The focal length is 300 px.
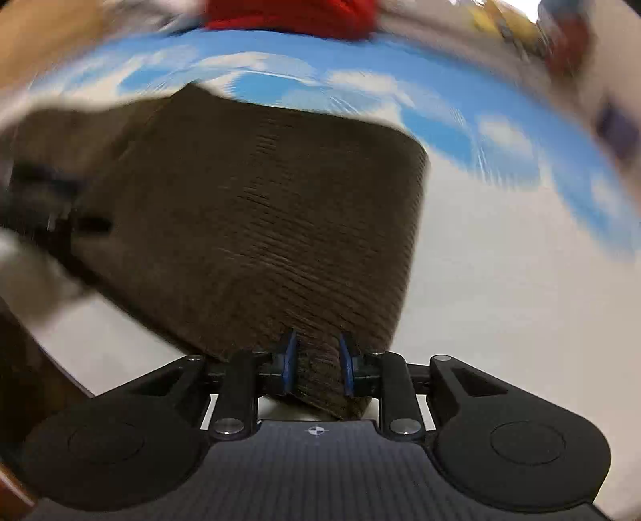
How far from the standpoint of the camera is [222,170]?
0.233m

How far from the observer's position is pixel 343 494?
1.54 inches

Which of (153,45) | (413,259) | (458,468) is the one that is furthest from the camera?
(153,45)

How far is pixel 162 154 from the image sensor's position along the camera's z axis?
0.796 feet

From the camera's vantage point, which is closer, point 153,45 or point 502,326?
point 502,326

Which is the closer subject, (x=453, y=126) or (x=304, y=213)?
(x=304, y=213)

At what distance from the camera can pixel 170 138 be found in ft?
0.829

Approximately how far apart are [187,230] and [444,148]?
1.112 ft

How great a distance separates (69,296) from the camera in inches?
7.09

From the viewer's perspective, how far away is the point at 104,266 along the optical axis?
0.185 m

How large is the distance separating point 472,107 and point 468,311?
1.674 ft

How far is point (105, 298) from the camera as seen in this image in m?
0.185

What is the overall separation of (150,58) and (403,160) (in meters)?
0.816

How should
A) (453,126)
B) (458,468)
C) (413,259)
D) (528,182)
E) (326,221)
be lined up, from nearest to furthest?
1. (458,468)
2. (326,221)
3. (413,259)
4. (528,182)
5. (453,126)

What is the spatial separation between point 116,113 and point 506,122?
0.712 m

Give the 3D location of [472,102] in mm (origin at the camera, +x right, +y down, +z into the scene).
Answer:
(341, -370, 519)

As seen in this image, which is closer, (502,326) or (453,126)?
(502,326)

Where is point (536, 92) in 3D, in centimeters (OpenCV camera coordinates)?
(90.5, -73.5, 81.5)

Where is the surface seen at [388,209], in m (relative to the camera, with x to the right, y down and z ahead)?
(0.052, -0.044, 0.211)

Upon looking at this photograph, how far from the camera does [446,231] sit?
26.0 centimetres

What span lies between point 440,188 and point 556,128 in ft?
2.191

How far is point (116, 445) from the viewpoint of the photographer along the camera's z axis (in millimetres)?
43

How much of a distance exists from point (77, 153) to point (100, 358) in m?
0.273
